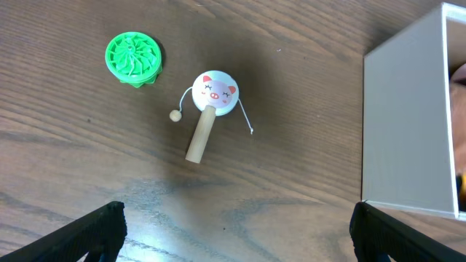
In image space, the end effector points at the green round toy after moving up.
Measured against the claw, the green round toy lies left.
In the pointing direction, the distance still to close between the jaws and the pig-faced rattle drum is 17.3 cm.
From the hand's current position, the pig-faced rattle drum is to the left.
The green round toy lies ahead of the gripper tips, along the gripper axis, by 16.4 cm.
